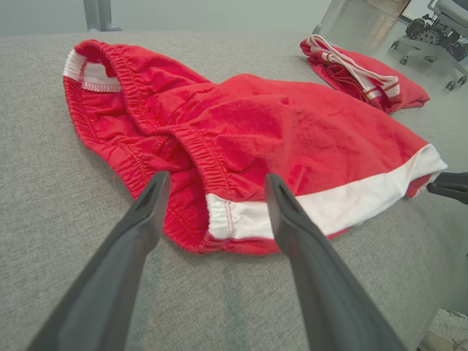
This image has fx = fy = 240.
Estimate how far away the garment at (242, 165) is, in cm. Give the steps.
Actual size ≈ 24.3 cm
Opposite edges: (76, 130), (399, 198)
Apparent size = √((399 - 76)² + (198 - 130)²) = 330 px
Depth = focal length × actual size / apparent size = 240 × 24.3 / 330 = 17.7 cm
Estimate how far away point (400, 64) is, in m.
1.70
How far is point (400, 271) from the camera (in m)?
0.18
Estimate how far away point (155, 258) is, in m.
0.14
